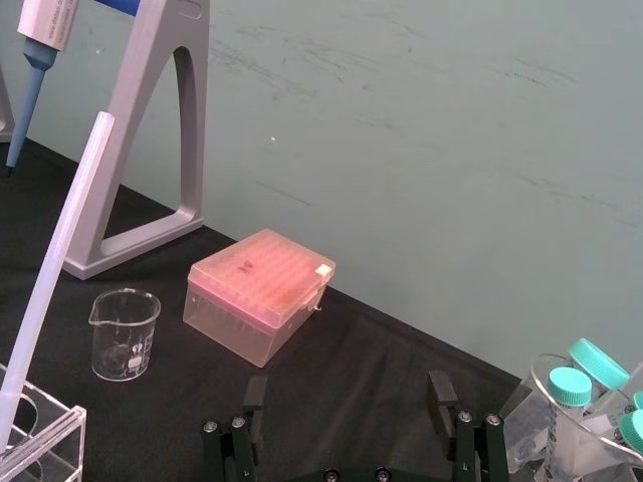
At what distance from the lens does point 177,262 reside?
0.39 m

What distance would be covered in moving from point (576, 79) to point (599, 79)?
2.7 centimetres

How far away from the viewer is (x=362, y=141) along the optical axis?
65.4 centimetres

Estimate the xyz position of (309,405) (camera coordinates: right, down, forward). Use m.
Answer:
(-0.011, 0.116, 0.291)

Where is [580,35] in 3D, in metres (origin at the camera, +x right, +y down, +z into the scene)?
(0.338, -0.281, 0.520)

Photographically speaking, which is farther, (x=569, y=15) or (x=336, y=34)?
(x=336, y=34)

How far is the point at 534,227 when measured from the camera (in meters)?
0.61

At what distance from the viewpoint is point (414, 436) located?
0.30 m

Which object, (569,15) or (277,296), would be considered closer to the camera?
(277,296)

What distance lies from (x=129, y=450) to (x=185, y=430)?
0.03 m

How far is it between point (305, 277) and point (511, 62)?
0.45 m

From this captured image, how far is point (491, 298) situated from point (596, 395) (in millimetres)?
438

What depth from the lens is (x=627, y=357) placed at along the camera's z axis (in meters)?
0.63

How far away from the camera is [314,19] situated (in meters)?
0.61

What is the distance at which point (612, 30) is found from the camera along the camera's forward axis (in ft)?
1.67

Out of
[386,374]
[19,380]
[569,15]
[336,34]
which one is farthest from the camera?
[336,34]

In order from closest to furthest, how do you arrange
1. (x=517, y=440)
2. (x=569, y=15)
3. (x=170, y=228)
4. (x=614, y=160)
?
(x=517, y=440), (x=170, y=228), (x=569, y=15), (x=614, y=160)

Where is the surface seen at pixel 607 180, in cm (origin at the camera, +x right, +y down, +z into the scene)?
(40.3, -9.6, 56.1)

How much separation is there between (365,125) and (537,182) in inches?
10.93

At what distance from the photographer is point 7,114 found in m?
0.49

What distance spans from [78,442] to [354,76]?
60.1 centimetres

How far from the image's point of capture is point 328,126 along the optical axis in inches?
26.14

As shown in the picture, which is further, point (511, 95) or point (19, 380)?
point (511, 95)
